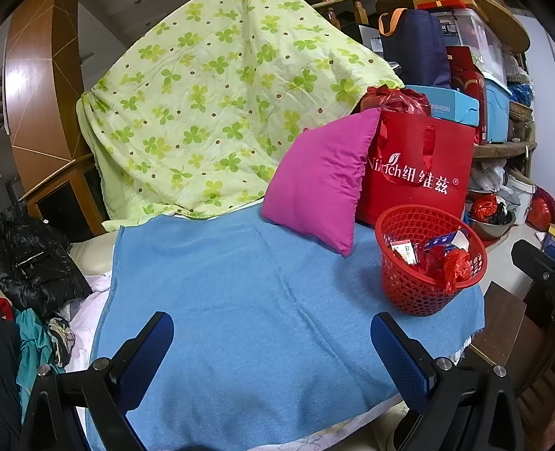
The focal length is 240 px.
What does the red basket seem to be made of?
It seems to be made of plastic.
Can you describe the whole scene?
A cluttered room has a flat surface covered with a plain blue sheet, with a pale yellow quilt in a green leafy pattern draped behind it. A magenta pillow, a large red bag and a red basket holding a few items sit toward the right, near shelves packed with boxes and bags. Dark clothes are piled on the left, and black gripper fingers show along the bottom and right edges.
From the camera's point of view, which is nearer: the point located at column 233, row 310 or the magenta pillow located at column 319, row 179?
The point located at column 233, row 310
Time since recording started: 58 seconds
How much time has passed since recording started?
58 seconds
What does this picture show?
It shows a blue-covered surface in a cluttered room, with a patterned quilt, a pillow, a red bag and a red basket around its far and right sides.
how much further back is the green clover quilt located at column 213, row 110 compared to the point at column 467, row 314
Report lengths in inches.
26.3 inches
